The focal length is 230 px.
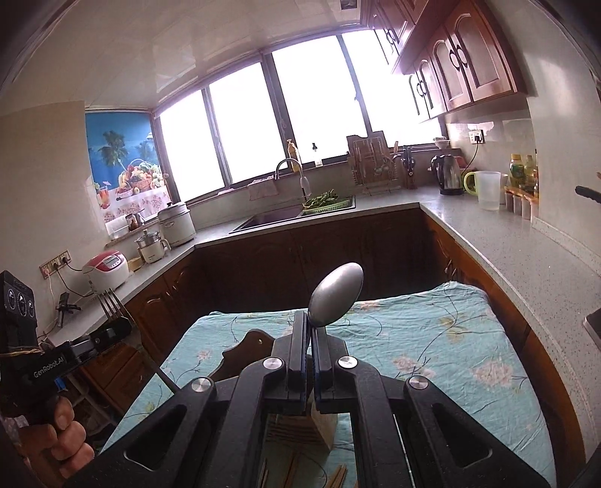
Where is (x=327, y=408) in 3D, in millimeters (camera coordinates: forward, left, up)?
(69, -8, -53)

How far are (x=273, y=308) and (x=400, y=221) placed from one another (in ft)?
3.21

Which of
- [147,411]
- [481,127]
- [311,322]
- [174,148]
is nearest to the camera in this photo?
[311,322]

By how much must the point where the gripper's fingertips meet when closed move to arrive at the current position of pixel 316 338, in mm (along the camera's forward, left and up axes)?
(-31, -4, 1)

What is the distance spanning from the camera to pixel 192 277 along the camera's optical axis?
1.40m

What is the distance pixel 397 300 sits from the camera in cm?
50.7

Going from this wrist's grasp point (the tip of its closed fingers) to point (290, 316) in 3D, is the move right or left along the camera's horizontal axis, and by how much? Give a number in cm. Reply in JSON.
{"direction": "left", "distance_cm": 3.7}

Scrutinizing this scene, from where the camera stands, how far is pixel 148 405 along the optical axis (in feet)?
1.12

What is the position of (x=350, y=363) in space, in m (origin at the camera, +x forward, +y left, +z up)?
(0.078, -0.017, -0.039)

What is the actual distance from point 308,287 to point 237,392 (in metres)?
1.37

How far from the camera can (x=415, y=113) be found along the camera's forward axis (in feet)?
4.48

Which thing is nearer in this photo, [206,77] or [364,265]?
[364,265]

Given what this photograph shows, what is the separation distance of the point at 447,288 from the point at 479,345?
0.20 m

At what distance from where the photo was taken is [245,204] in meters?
1.85

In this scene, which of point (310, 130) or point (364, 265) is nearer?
point (364, 265)

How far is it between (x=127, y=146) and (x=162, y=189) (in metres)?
0.62

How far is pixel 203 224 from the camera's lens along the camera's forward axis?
6.645 ft

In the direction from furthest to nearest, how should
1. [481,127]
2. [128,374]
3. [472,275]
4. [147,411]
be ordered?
[481,127]
[128,374]
[472,275]
[147,411]

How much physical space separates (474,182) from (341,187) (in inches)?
38.03

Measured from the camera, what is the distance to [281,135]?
1.73 meters

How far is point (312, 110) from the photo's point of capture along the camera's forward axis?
5.291ft

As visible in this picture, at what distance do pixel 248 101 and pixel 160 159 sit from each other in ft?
3.61

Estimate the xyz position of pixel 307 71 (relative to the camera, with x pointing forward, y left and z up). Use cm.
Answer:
(146.9, -1.5, 154.0)

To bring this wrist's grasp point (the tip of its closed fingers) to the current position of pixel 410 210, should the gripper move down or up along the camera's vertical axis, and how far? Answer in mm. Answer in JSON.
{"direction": "up", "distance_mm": 279}

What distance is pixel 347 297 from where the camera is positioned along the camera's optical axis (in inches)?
4.16

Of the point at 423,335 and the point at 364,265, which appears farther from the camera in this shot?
the point at 364,265

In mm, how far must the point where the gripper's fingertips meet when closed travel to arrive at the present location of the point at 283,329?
420
